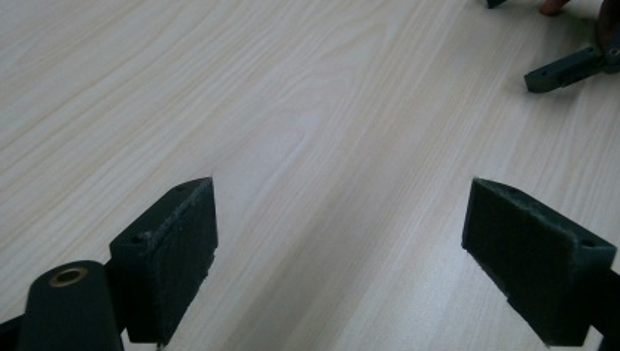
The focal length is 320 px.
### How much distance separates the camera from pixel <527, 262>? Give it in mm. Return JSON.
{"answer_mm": 73}

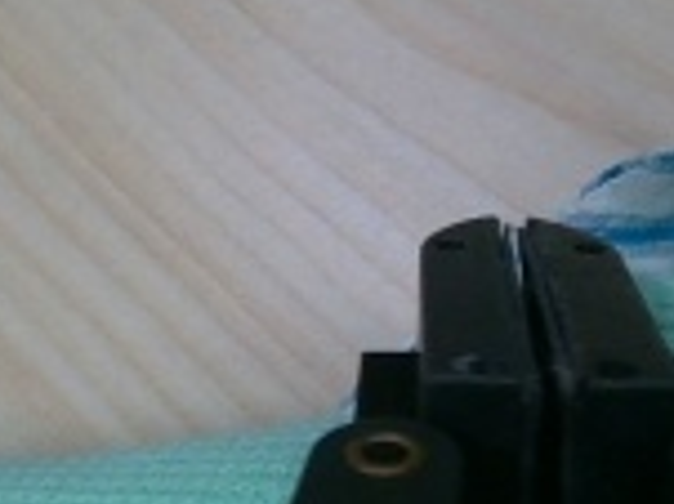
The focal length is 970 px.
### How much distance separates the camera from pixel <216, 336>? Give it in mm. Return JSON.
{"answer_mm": 135}

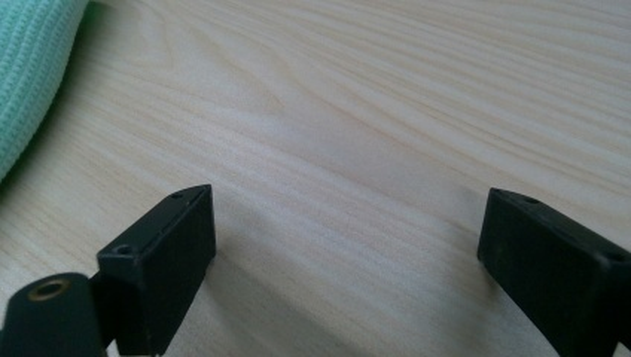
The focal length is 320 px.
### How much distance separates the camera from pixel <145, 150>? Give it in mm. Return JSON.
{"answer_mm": 119}

